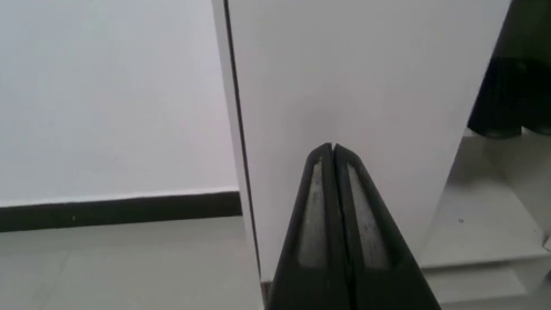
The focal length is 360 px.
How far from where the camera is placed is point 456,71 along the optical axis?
0.284 meters

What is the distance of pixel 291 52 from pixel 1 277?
65.9 centimetres

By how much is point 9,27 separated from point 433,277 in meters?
0.690

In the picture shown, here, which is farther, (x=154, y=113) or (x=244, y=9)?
(x=154, y=113)

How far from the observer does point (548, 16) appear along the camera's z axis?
0.477 meters

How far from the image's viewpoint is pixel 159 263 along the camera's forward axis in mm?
631

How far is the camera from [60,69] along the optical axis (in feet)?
1.709

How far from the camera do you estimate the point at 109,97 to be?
549mm

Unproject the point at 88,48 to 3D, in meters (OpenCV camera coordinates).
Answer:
(-0.245, -0.139, 0.505)

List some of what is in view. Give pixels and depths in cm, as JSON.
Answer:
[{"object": "floor", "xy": [93, 290], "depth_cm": 60.2}]

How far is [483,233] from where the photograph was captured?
0.502 metres

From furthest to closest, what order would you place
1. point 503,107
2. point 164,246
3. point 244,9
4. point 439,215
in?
1. point 164,246
2. point 439,215
3. point 503,107
4. point 244,9

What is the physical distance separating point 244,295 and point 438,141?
0.398 meters

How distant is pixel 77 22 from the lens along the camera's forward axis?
0.485m

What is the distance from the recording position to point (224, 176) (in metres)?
0.648

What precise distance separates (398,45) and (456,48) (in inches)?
1.87

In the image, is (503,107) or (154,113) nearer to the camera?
(503,107)

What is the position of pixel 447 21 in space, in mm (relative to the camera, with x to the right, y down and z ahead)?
(124, -96, 258)
